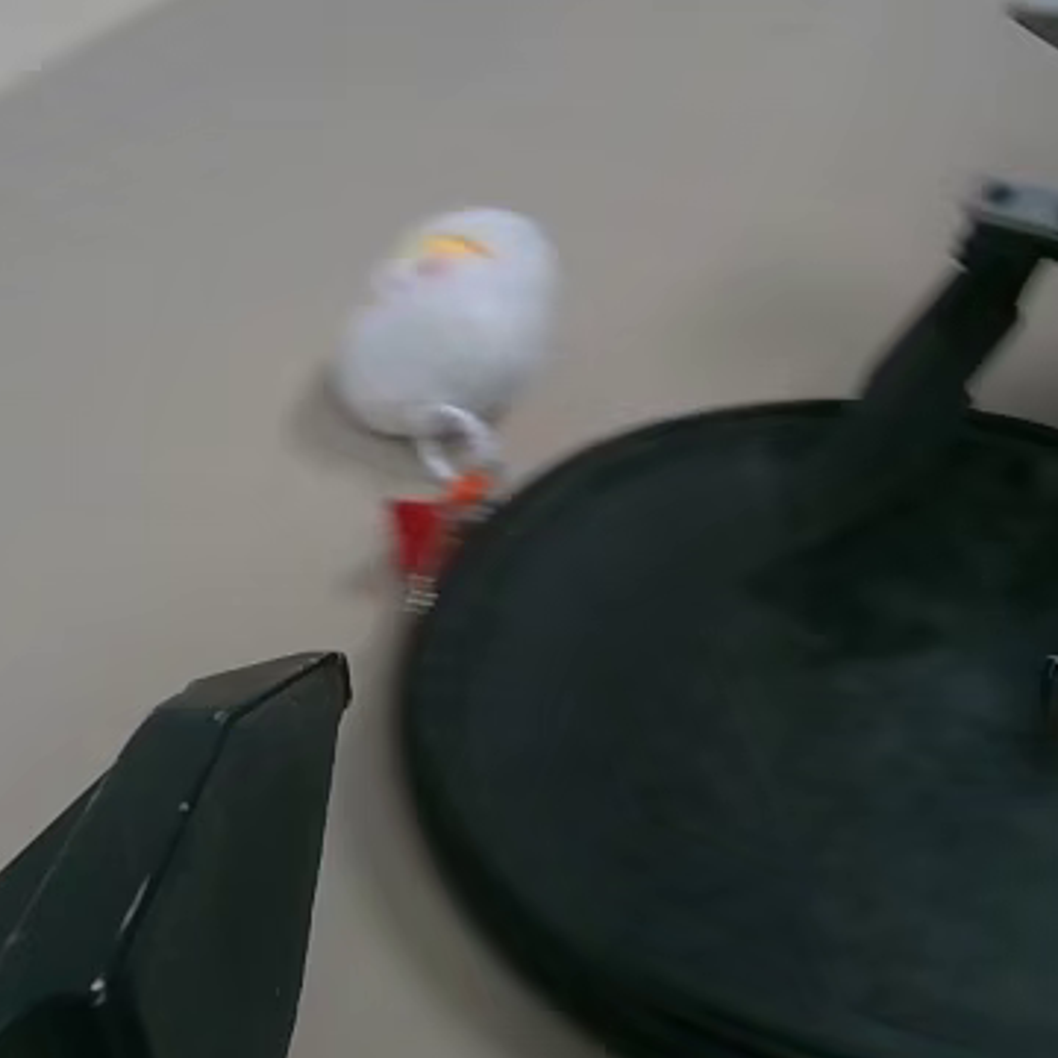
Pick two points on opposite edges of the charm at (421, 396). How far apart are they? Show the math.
Physical span ≈ 4.4 cm
Edges: (333, 365), (488, 420)
Apparent span = √((488 − 333)² + (420 − 365)²) = 164 px
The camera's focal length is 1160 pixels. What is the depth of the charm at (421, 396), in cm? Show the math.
Distance from the camera = focal length × physical span / apparent span = 1160 × 4.4 / 164 = 31.1 cm
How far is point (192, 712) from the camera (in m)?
0.079
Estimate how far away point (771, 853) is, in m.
0.208
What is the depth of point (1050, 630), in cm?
24.0
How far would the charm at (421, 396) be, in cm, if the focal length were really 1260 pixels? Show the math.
Distance from the camera = focal length × physical span / apparent span = 1260 × 4.4 / 164 = 33.8 cm
